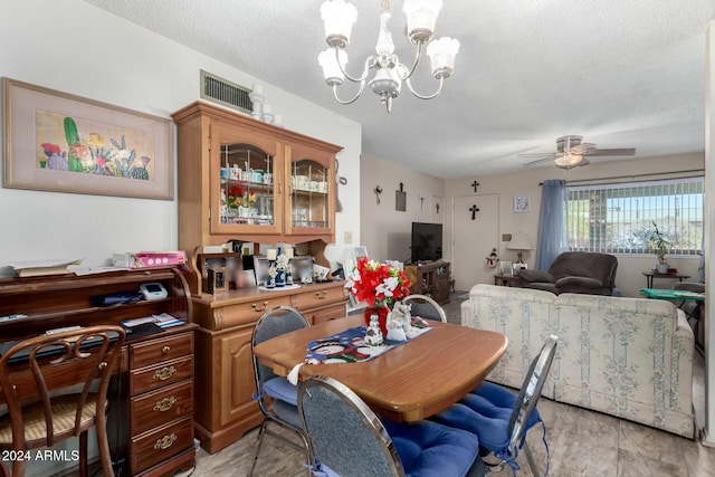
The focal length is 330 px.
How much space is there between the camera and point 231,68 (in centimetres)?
248

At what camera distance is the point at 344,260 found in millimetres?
3436

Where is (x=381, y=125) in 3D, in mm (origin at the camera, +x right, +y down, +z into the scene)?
(275, -1290, 3760)

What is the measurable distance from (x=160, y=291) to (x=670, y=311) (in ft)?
10.3

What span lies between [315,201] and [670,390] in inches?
109

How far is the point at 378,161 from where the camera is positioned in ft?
17.5

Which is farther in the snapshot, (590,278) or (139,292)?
(590,278)

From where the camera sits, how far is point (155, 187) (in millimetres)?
2082

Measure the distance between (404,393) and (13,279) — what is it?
1.75m

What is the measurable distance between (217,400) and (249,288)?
0.74 meters

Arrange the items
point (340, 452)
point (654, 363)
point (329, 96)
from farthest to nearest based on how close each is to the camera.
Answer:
point (329, 96) → point (654, 363) → point (340, 452)

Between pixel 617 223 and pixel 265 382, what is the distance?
6.38 m

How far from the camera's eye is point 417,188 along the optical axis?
6.32 meters

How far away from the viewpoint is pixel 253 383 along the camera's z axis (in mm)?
2119

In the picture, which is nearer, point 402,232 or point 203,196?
point 203,196

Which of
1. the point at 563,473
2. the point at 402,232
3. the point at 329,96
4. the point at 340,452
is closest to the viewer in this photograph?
the point at 340,452

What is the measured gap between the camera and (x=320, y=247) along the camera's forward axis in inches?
117

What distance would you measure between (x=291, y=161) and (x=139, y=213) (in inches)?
42.0

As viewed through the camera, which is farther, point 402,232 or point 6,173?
point 402,232

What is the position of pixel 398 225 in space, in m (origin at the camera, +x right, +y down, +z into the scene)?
(0.72, -0.24, 5.77)

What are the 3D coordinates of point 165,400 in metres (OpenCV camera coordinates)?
(-1.00, 0.84, 1.71)

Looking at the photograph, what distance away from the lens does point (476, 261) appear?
22.5 ft

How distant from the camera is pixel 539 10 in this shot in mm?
1830
